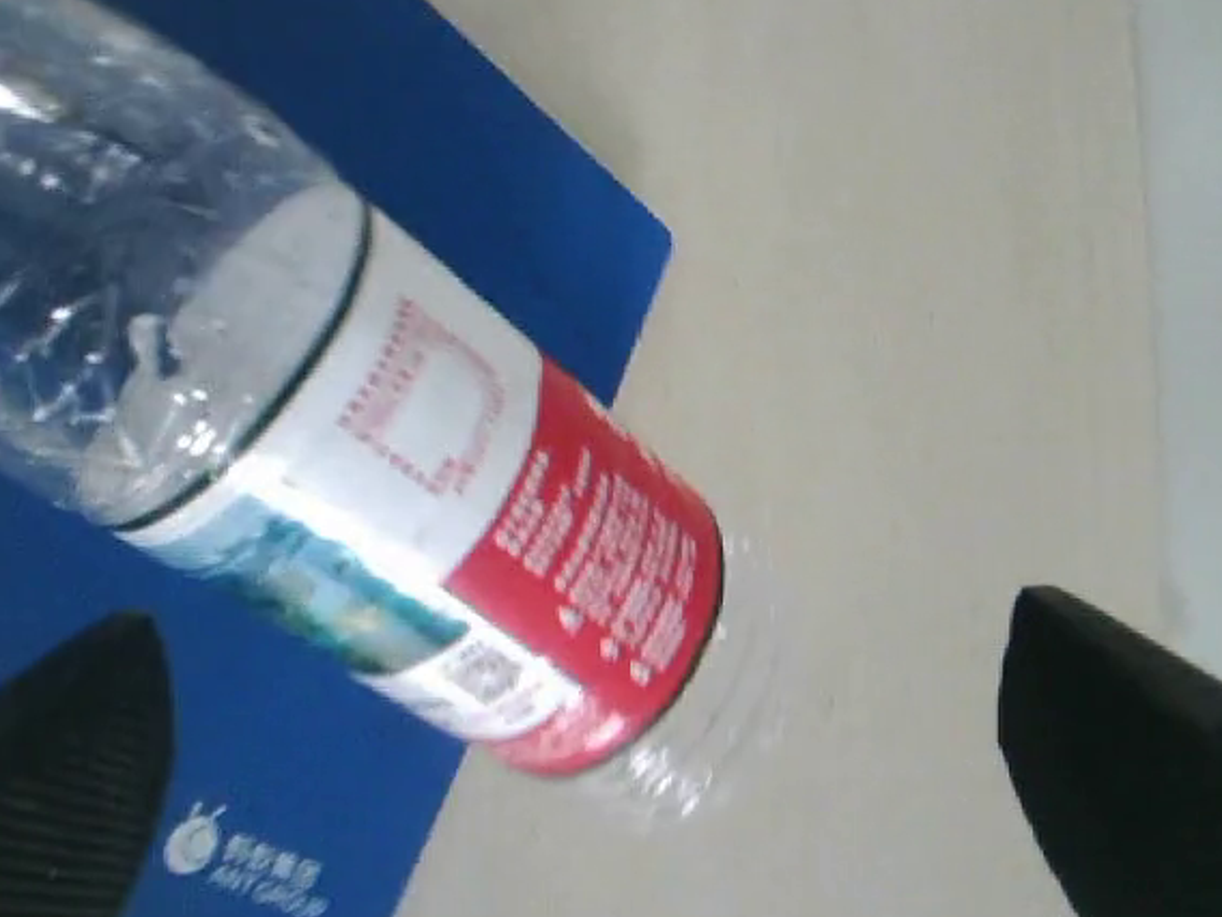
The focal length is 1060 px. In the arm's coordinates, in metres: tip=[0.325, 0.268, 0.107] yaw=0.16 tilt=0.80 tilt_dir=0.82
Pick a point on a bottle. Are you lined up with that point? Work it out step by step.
Bottle: pixel (168, 326)
Where the gripper would land if it went straight down: (242, 596)
Error right in the picture: about -0.036 m
Error up in the picture: about 0.038 m
Picture right, in the arm's axes = (cos(yaw), sin(yaw)) = (cos(0.16), sin(0.16)) = (0.987, 0.159)
Picture up, in the arm's axes = (-sin(yaw), cos(yaw)) = (-0.159, 0.987)
Move = error right * picture right + error up * picture up = -0.036 * (0.987, 0.159) + 0.038 * (-0.159, 0.987) = (-0.042, 0.032) m
Goal = tip + move = (0.325, 0.268) + (-0.042, 0.032) = (0.283, 0.300) m
Length of the move = sqrt((-0.042)^2 + 0.032^2) = 0.053 m
Lined up (within 0.02 m)? 0.053 >= 0.02, so no
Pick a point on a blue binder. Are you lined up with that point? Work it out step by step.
Blue binder: pixel (306, 788)
Where the gripper would land if it went straight down: (242, 596)
Error right in the picture: about -0.042 m, after correcting for the viewing angle (in raw pixels, the point is right of the landing spot)
Error up in the picture: about -0.003 m
Picture right, in the arm's axes = (cos(yaw), sin(yaw)) = (cos(0.16), sin(0.16)) = (0.987, 0.159)
Picture up, in the arm's axes = (-sin(yaw), cos(yaw)) = (-0.159, 0.987)
Move = error right * picture right + error up * picture up = -0.042 * (0.987, 0.159) + (-0.003) * (-0.159, 0.987) = (-0.041, -0.010) m
Goal = tip + move = (0.325, 0.268) + (-0.041, -0.010) = (0.284, 0.258) m
Length of the move = sqrt((-0.041)^2 + (-0.010)^2) = 0.042 m
Lined up (within 0.02 m)? 0.042 >= 0.02, so no
